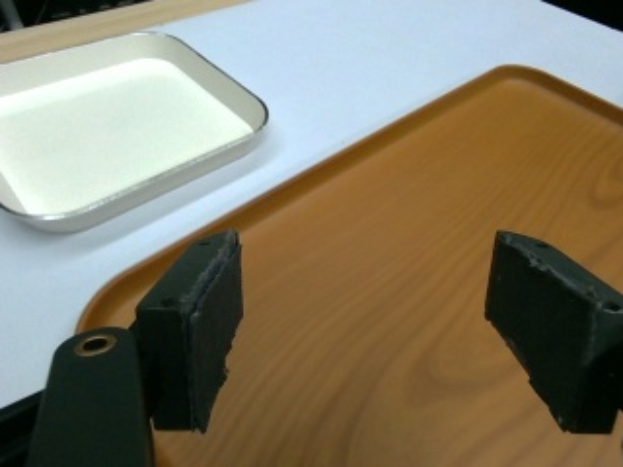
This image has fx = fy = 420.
Query: Looking at this photo, is the white dish located at (102, 127) or the wooden tray located at (462, 242) farther from where the picture was taken?
Result: the white dish
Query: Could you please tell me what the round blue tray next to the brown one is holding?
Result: The tray next to the brown one is actually cream-white and rectangular, and it looks empty.
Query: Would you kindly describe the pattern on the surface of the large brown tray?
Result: Wavy wood grain
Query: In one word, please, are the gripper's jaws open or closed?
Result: Open
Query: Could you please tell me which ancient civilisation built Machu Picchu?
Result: Machu Picchu was built by the Inca civilisation.
